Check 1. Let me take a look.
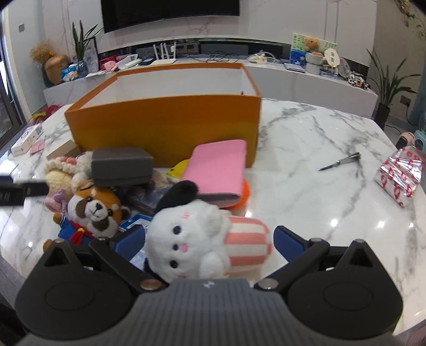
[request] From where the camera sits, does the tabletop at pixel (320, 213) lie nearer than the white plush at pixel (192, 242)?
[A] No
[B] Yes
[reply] A
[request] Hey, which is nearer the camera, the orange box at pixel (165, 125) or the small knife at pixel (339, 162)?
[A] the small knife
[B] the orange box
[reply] B
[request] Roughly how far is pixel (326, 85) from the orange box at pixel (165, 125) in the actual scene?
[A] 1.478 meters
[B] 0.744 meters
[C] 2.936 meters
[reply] A
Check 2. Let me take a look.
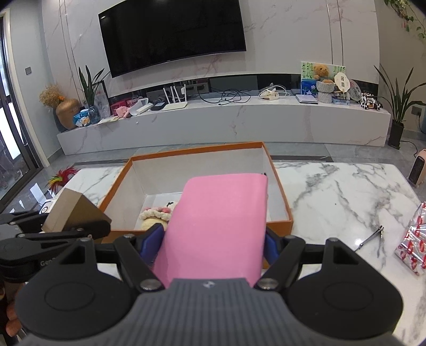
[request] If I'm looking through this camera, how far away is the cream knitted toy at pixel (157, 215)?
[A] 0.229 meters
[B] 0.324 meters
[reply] B
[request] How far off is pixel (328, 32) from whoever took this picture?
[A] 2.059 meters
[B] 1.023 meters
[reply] B
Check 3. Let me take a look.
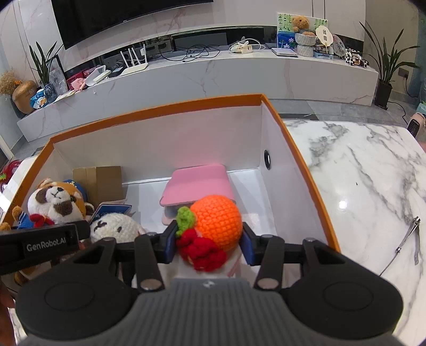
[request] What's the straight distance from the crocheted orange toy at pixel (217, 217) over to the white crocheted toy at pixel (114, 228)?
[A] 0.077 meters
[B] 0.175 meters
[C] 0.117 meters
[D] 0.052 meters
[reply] C
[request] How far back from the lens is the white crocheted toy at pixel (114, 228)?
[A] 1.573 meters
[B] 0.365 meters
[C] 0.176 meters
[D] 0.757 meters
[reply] C
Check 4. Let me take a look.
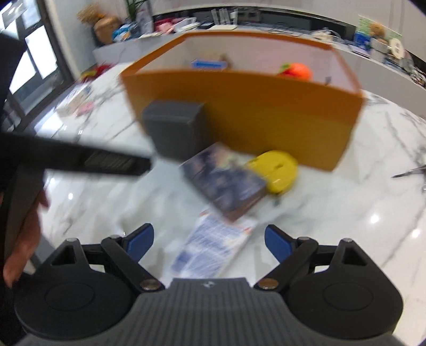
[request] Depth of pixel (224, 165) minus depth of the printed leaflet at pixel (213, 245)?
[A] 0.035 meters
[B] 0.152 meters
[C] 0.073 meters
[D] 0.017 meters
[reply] A
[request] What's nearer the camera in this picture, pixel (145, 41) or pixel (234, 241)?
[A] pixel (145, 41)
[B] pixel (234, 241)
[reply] B
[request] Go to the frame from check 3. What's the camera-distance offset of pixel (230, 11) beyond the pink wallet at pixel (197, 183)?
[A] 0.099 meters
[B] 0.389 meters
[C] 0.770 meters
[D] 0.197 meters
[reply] C
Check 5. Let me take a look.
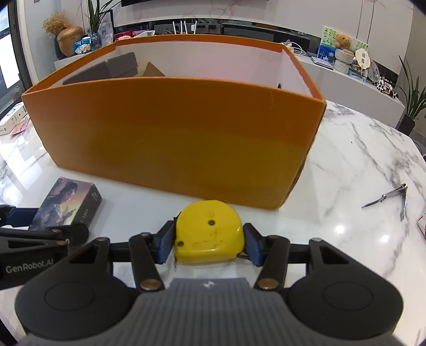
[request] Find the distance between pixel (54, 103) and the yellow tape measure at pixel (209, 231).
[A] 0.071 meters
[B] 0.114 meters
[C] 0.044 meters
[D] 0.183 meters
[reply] D
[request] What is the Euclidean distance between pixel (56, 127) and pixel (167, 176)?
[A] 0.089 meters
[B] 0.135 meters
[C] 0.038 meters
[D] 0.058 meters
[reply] B
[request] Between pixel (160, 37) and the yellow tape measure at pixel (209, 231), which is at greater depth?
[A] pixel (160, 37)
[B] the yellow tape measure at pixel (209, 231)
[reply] A
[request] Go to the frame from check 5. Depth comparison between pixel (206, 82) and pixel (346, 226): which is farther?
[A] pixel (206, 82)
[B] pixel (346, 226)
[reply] B
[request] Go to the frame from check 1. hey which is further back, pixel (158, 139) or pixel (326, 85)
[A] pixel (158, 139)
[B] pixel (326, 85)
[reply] B
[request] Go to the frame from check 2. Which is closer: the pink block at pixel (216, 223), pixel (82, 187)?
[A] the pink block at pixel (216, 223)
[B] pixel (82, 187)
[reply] A
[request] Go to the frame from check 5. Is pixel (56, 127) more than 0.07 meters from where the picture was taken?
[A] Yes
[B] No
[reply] A
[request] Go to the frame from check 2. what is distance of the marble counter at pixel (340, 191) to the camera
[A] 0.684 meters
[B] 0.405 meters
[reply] B
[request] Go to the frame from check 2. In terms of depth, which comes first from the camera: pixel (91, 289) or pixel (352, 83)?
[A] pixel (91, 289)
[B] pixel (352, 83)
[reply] A
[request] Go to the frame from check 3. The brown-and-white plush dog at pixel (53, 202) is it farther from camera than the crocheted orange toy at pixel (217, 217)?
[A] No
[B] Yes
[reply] B
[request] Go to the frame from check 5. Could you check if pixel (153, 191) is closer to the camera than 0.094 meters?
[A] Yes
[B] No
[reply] B
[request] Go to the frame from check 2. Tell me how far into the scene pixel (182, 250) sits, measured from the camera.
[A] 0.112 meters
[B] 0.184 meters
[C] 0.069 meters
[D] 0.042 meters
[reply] A
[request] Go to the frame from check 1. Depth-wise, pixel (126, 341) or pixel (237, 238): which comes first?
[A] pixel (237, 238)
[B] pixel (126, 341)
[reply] B
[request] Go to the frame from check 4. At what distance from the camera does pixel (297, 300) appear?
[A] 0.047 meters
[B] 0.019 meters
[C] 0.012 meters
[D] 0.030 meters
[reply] A
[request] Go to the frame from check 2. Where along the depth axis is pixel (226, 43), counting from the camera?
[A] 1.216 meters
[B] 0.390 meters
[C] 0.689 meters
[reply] A
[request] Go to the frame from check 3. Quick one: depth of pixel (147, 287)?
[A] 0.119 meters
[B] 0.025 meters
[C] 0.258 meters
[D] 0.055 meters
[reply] D
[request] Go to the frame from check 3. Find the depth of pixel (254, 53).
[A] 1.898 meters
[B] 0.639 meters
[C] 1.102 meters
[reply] C
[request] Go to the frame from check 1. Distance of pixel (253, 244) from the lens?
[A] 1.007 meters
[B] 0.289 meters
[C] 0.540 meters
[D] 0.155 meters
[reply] D
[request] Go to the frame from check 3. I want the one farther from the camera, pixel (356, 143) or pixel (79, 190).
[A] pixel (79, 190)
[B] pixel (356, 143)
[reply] B
